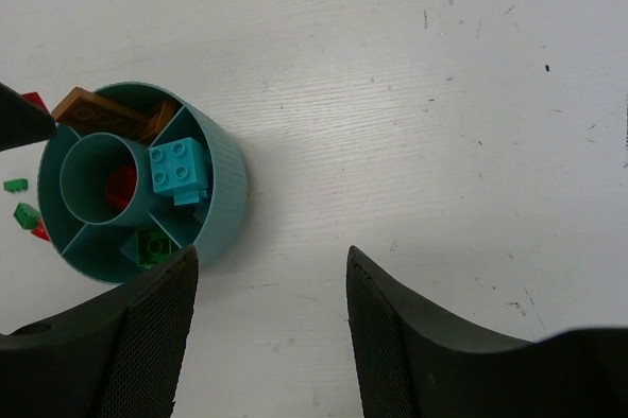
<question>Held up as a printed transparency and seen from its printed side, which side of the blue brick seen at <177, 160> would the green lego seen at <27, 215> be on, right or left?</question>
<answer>left</answer>
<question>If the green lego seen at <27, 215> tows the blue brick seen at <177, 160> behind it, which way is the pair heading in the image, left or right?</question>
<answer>left</answer>
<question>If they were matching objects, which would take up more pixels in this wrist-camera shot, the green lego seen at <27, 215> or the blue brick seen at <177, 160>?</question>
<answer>the blue brick</answer>
